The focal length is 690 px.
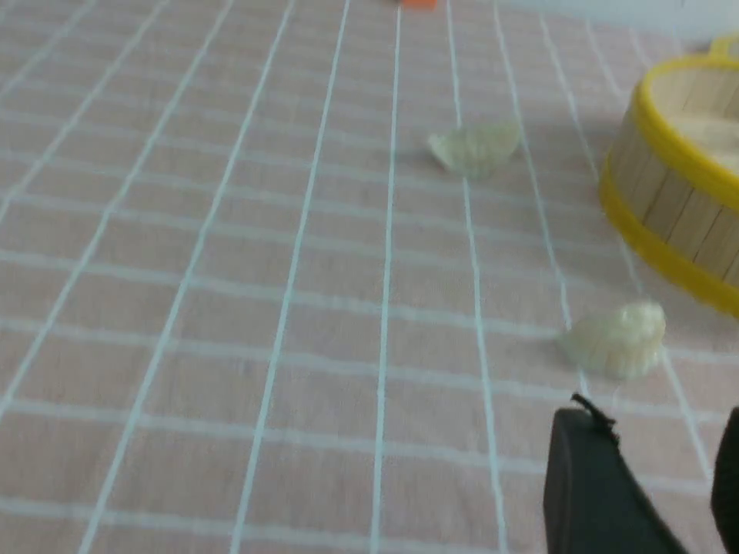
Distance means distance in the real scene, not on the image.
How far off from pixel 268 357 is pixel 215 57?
0.298 meters

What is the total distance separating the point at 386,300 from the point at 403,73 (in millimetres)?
269

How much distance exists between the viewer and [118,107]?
1.450ft

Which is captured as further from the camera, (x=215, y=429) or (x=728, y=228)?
(x=728, y=228)

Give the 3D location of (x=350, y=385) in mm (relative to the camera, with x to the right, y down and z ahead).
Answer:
(-8, 47, 298)

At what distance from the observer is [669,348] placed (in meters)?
0.347

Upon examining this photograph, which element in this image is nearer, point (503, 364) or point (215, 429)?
point (215, 429)

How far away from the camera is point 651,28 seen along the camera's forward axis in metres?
0.697

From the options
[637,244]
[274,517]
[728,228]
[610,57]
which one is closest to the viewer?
[274,517]

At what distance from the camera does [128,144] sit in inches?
16.24

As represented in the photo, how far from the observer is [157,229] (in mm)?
358

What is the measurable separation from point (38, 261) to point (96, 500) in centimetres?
13.4

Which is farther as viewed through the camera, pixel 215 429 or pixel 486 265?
pixel 486 265

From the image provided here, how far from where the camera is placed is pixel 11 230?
1.122 feet

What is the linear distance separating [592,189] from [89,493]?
0.349 m

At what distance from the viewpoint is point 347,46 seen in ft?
1.876

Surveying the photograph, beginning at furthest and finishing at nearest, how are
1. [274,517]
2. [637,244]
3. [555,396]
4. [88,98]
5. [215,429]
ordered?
1. [88,98]
2. [637,244]
3. [555,396]
4. [215,429]
5. [274,517]

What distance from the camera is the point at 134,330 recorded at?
0.305 meters

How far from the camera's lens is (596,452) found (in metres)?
0.098

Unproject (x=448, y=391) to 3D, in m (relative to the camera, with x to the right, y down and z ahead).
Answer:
(0.035, 0.050, 0.303)

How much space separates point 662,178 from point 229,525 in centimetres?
28.9

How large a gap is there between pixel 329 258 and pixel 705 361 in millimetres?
196

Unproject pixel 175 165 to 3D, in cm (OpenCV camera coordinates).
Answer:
(-11.1, -6.4, 40.3)
